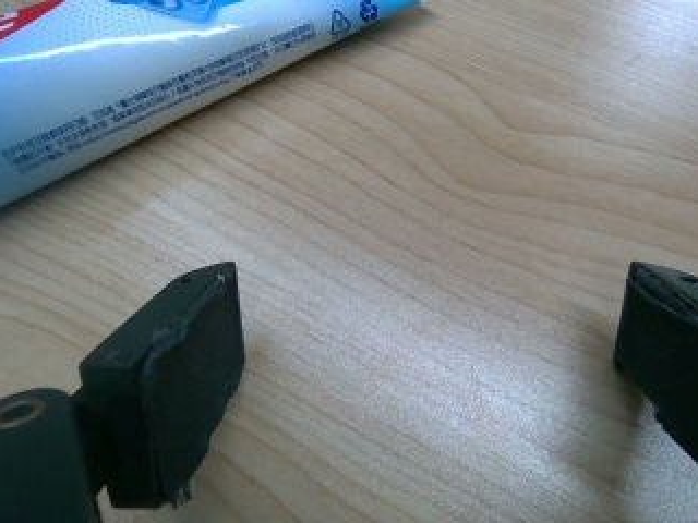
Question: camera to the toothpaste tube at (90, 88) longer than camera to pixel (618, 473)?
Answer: yes

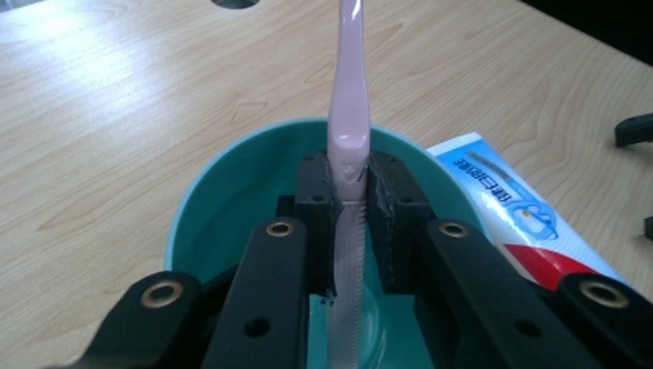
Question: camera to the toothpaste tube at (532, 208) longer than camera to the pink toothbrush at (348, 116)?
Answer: yes

